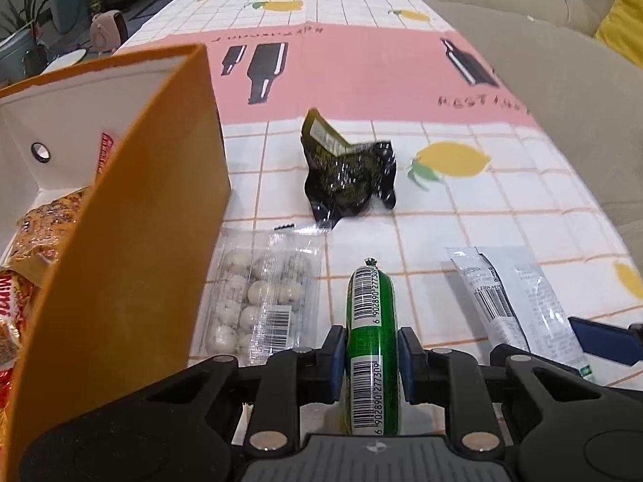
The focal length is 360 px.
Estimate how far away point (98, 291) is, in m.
0.091
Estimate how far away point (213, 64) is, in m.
0.378
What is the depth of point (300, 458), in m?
0.056
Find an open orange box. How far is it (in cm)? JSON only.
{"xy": [122, 237], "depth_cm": 10.6}
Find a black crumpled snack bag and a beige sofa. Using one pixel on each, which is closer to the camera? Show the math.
Black crumpled snack bag: pixel (350, 174), depth ≈ 23.5 cm
Beige sofa: pixel (592, 120), depth ≈ 41.1 cm
Compare the depths: 23.5 < 41.1
Closer: black crumpled snack bag
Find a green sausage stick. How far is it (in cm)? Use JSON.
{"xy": [372, 314], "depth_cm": 14.5}
